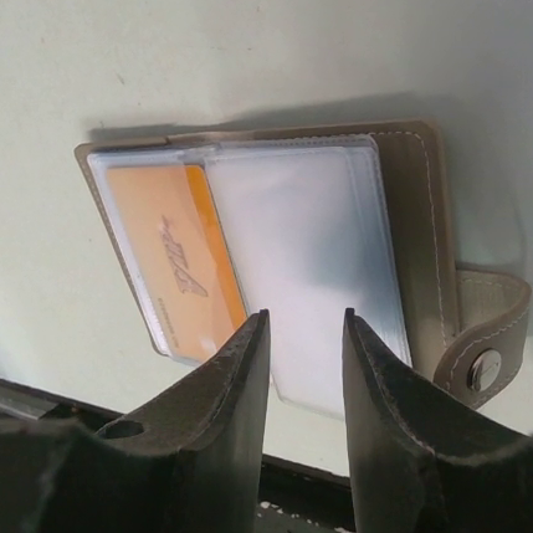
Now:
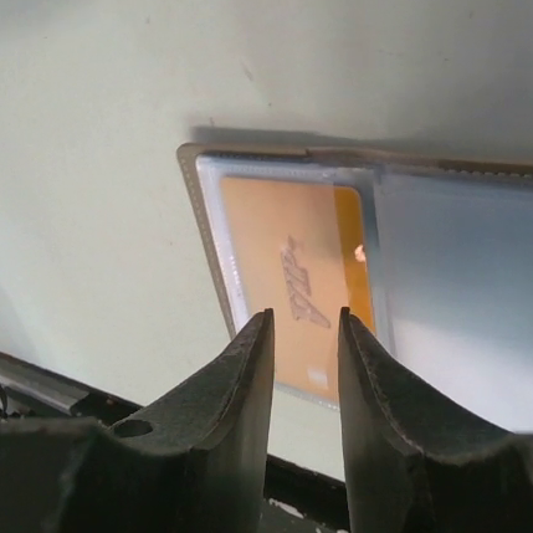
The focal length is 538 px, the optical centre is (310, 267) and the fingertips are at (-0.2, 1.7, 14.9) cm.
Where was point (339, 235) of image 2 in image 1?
[196, 209]
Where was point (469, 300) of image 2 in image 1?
[291, 251]
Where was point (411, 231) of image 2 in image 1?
[243, 197]
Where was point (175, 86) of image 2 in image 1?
[71, 96]
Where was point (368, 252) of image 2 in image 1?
[220, 221]
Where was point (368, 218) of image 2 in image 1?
[213, 190]
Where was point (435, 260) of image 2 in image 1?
[262, 219]
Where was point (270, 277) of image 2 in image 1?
[157, 256]
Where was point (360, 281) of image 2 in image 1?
[220, 248]
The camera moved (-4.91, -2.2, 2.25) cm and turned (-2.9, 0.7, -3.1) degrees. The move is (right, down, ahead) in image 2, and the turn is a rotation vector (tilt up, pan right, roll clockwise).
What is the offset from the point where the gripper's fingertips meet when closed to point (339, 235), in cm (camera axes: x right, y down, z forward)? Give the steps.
Same point in image 1: (196, 209)
Lens distortion: small
With the camera's turn undone = (196, 209) rotated by (2.9, -0.7, 3.1) degrees = (192, 175)
Parallax in x = 192 - 339 = -147 px
Pixels from centre = 192 - 310 = -118 px
Depth = (focal length · move right - pixels from centre · move ahead) / parallax = (538 · (-4.91) - (-118) · 2.25) / (-147) = (-2641.58 - (-265.5)) / (-147) = -2376.08 / (-147) = 16.2 cm
Right of the camera = (x - centre x) · depth / focal length = (339 - 310) · 16.2 / 538 = 0.9 cm
Down from the camera = (y - centre y) · depth / focal length = (235 - 267) · 16.2 / 538 = -1.0 cm
From the fingertips = (right, down, depth) - fingertips = (0.9, -1.0, 16.2) - (-0.2, 1.7, 14.9) = (1.1, -2.7, 1.3) cm
Between the fingers? no
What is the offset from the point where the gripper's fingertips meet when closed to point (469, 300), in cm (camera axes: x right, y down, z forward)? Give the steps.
Same point in image 1: (291, 251)
Lens distortion: small
With the camera's turn undone = (291, 251) rotated by (2.9, -0.7, 3.1) degrees = (286, 222)
Parallax in x = 286 - 469 = -183 px
Pixels from centre = 286 - 310 = -24 px
Depth = (focal length · move right - pixels from centre · move ahead) / parallax = (538 · (-4.91) - (-24) · 2.25) / (-183) = (-2641.58 - (-54)) / (-183) = -2587.58 / (-183) = 14.1 cm
Right of the camera = (x - centre x) · depth / focal length = (469 - 310) · 14.1 / 538 = 4.2 cm
Down from the camera = (y - centre y) · depth / focal length = (300 - 267) · 14.1 / 538 = 0.9 cm
From the fingertips = (right, down, depth) - fingertips = (4.2, 0.9, 14.1) - (-0.2, 1.7, 14.9) = (4.4, -0.8, -0.8) cm
Between the fingers? maybe
